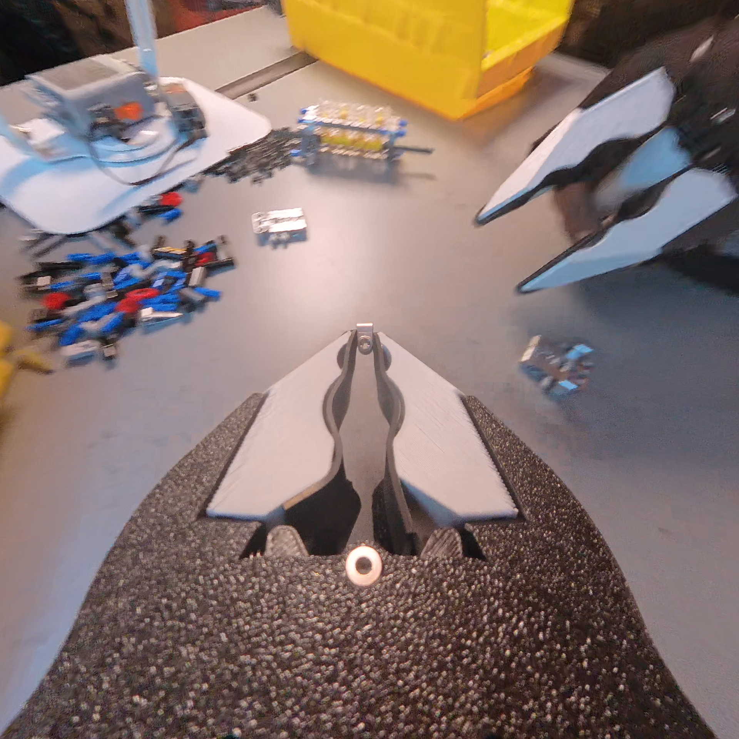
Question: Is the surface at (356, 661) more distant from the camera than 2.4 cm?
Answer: yes

